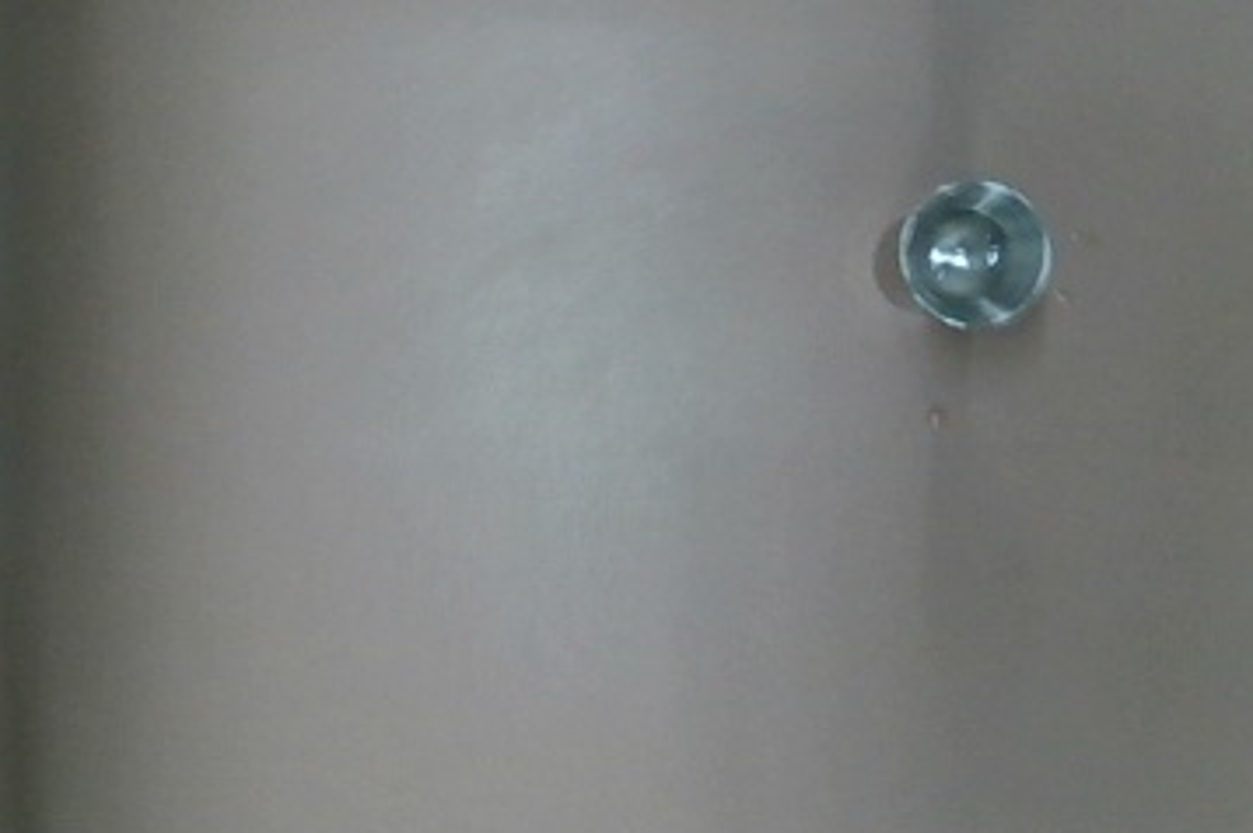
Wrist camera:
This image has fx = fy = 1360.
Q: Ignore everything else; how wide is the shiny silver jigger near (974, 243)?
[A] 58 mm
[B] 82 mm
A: [A] 58 mm
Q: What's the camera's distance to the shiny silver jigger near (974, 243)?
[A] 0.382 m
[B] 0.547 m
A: [B] 0.547 m
